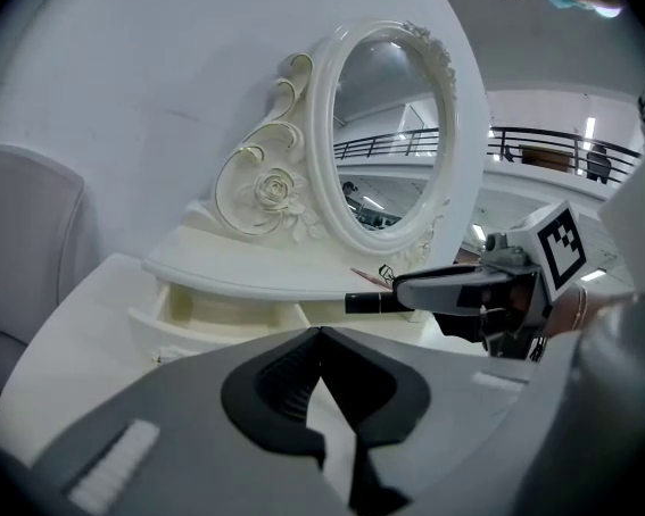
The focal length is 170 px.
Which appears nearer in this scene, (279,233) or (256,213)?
(256,213)

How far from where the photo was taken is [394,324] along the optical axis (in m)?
0.41

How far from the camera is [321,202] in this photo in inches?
11.58

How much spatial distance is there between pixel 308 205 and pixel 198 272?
0.21m

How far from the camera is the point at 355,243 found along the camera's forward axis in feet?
1.20

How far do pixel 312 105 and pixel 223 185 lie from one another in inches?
7.28

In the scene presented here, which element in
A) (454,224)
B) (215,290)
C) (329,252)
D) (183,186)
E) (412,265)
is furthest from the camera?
(454,224)

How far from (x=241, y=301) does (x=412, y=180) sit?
13.730 ft

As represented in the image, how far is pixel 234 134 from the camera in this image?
0.22m

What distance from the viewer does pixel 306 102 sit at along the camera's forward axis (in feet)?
0.68

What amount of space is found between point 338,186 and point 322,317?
246 mm

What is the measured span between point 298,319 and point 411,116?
196.22 inches

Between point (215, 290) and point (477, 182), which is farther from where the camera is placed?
point (477, 182)

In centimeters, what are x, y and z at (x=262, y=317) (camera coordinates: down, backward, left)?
(8.2, -22.2, 8.2)

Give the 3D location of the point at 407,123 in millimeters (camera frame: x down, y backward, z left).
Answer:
(-3246, -3206, -2100)

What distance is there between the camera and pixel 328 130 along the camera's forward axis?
236mm

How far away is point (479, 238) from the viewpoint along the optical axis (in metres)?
3.49

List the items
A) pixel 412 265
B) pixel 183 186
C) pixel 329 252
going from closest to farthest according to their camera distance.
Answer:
pixel 183 186 < pixel 329 252 < pixel 412 265

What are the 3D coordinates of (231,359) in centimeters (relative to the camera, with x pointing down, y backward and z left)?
(4.5, -6.5, 3.9)

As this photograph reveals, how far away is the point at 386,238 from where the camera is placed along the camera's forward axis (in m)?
0.42

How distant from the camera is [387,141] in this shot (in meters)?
3.82

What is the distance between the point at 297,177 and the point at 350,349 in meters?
0.26

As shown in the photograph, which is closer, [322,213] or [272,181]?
[272,181]
